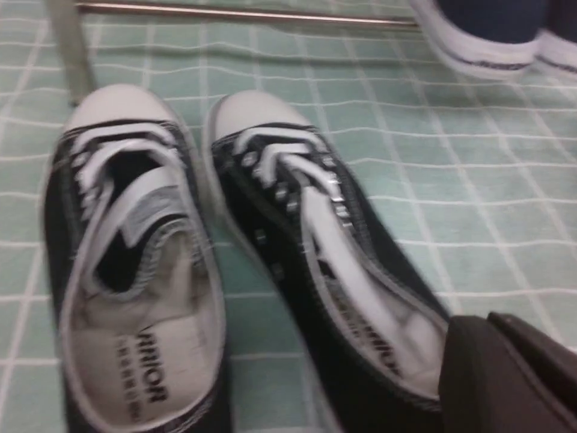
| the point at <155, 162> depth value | 26.1 centimetres |
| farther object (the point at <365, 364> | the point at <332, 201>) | the point at <332, 201> |
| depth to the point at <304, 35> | 53.7 centimetres |
